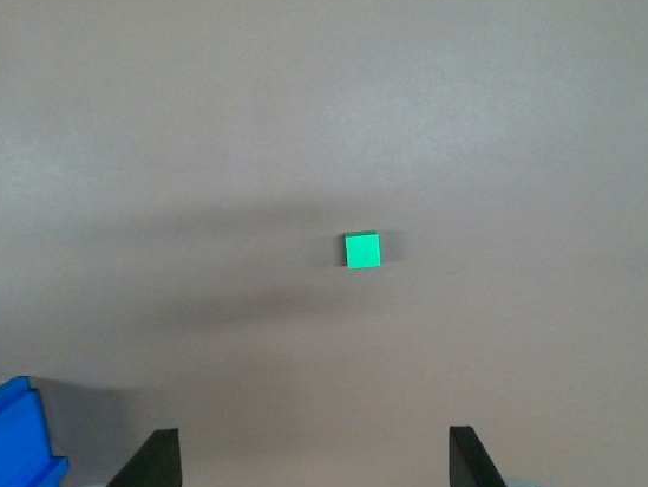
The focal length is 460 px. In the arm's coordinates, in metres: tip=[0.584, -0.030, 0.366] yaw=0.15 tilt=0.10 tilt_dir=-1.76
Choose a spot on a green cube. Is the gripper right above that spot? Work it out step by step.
Green cube: pixel (361, 244)
Spot straight below the gripper: (343, 253)
Gap right in the picture ≈ 0.021 m
Gap up in the picture ≈ 0.014 m
Picture right, in the arm's axes = (cos(yaw), sin(yaw)) = (cos(0.15), sin(0.15)) = (0.989, 0.149)
Picture up, in the arm's axes = (-sin(yaw), cos(yaw)) = (-0.149, 0.989)
Move = gap right × picture right + gap up × picture up = 0.021 × (0.989, 0.149) + 0.014 × (-0.149, 0.989) = (0.019, 0.017) m
Goal = tip + move = (0.584, -0.030) + (0.019, 0.017) = (0.603, -0.013) m
Length of the move = √(0.019² + 0.017²) = 0.025 m
Lined up (within 0.02 m)? 0.025 ≥ 0.02, so no
